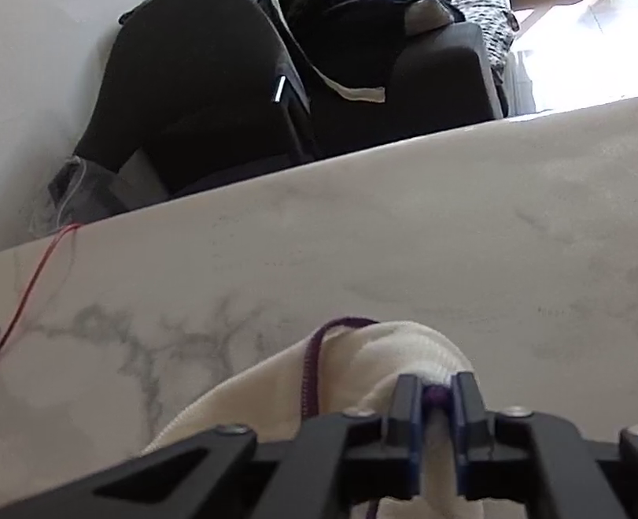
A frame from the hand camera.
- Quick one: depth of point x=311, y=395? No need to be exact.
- Approx. 0.17 m
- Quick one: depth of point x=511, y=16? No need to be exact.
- Approx. 1.69 m
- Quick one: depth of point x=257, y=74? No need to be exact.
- Approx. 1.04 m
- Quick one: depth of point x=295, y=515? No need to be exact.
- Approx. 0.07 m
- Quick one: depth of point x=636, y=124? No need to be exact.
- Approx. 0.33 m
